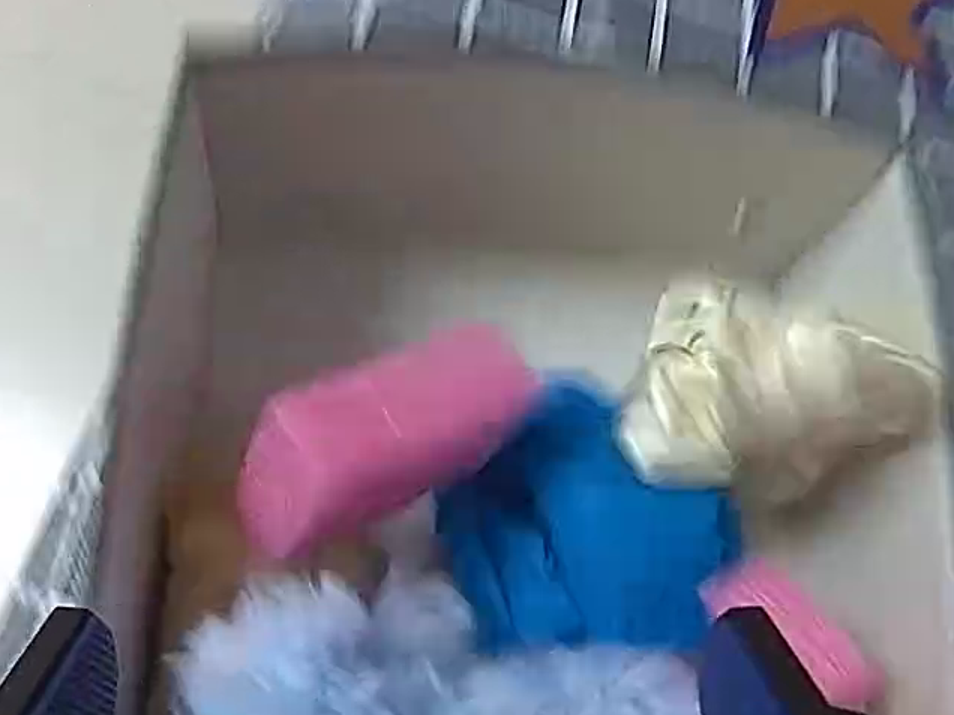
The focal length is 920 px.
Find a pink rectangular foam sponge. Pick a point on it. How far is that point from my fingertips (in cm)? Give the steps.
Where the fingertips would meet: at (405, 620), depth ~ 13.1 cm
Pink rectangular foam sponge: at (357, 444), depth ~ 19.9 cm
Ahead = object depth - fingertip depth = 19.9 - 13.1 = 6.8 cm
Right of the fingertips ~ -1.0 cm
Down from the fingertips ~ -2.1 cm
Total distance = sqrt(ahead**2 + right**2 + down**2) = sqrt(6.8**2 + (-1.0)**2 + (-2.1)**2) = 7.2 cm
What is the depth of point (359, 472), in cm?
19.9
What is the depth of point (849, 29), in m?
0.359
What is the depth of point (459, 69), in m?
0.226
